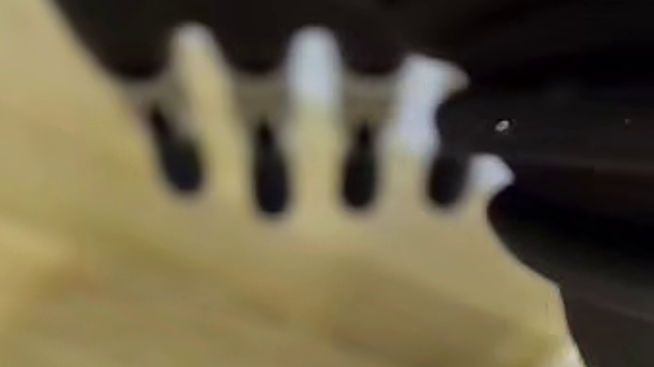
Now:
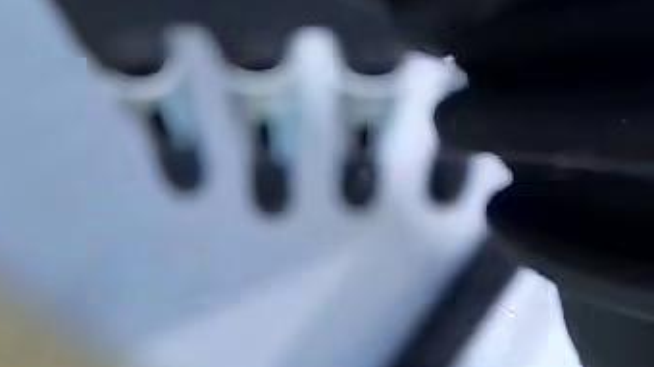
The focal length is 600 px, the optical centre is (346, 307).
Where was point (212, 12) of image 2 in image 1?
on the gripper
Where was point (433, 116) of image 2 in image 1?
on the gripper
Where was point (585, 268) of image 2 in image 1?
on the gripper
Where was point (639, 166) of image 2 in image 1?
on the gripper
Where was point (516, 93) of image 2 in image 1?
on the gripper
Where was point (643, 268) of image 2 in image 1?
on the gripper
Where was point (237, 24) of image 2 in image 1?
on the gripper
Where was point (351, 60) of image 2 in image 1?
on the gripper
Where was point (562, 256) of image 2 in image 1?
on the gripper
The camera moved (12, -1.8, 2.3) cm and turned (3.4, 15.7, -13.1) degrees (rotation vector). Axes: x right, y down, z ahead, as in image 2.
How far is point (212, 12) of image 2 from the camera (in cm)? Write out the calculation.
Same point in image 1: it moves with the camera, so can't triangulate
Depth ≈ 9.1 cm
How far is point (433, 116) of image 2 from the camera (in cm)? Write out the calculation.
Same point in image 1: it moves with the camera, so can't triangulate
Depth ≈ 8.4 cm
